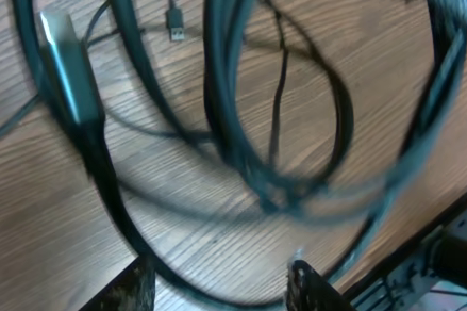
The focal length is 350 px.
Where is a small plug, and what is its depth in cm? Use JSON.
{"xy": [174, 14], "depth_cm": 34.6}
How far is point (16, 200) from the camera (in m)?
0.305
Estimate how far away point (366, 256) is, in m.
0.473
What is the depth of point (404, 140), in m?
0.485
